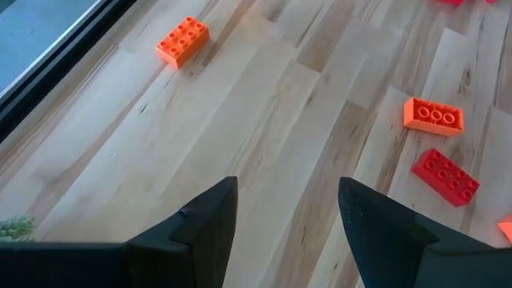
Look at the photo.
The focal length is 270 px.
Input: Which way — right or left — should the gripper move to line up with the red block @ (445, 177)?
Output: Right.
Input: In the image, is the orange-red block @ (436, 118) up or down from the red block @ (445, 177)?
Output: Up.
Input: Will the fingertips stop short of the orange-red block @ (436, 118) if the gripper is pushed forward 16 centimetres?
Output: Yes.
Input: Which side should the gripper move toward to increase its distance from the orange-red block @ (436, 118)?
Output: Left.
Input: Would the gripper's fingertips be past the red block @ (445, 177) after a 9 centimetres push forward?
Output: No.
